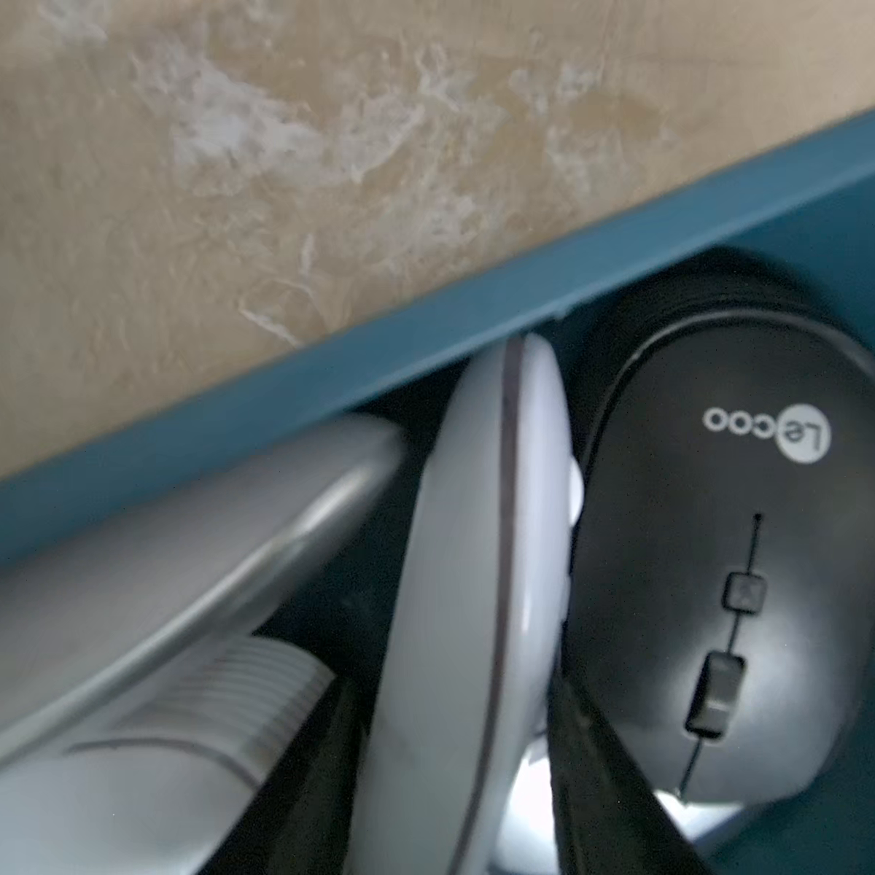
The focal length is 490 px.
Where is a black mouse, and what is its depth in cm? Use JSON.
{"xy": [736, 529], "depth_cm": 8.8}
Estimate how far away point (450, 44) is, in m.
0.09
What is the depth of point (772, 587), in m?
0.09
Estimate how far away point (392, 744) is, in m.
0.07
